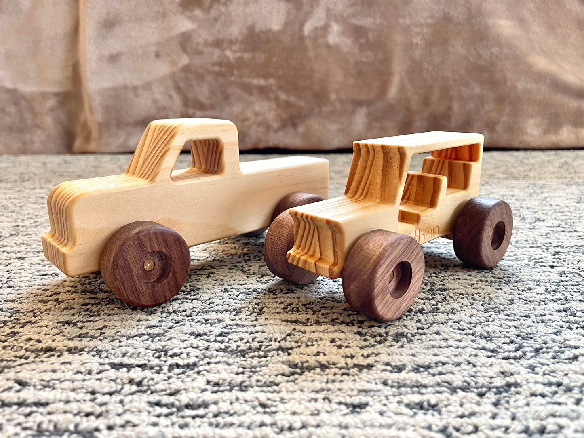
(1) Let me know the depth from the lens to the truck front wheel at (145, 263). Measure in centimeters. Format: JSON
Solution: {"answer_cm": 45.3}
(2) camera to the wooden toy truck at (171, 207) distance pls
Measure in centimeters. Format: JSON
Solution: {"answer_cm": 48.4}
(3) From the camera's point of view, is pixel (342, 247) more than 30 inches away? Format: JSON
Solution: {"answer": false}
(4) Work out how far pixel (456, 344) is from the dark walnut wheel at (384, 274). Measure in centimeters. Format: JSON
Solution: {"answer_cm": 5.5}
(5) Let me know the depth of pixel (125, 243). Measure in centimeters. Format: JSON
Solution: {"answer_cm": 44.1}
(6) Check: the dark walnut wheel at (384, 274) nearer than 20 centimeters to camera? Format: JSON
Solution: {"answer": false}
